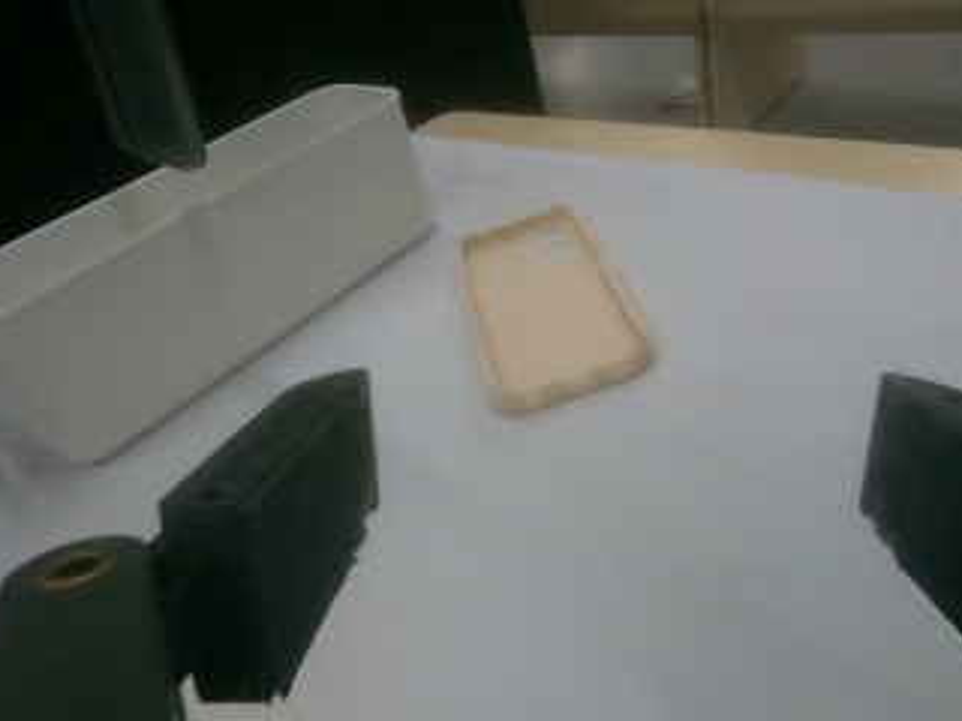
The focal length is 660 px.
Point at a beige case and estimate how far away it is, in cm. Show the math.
Location: (548, 310)
Endpoints: (474, 332), (616, 285)
Size in the image = √((616 − 474)² + (332 − 285)²) = 150 px
Physical size ≈ 8.3 cm
Depth = focal length × physical size / size in the image = 660 × 8.3 / 150 = 36.5 cm
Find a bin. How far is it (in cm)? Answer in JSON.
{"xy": [181, 271], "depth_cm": 34.1}
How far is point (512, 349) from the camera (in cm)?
34.3
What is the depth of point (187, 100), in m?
0.303
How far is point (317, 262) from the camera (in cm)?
39.7
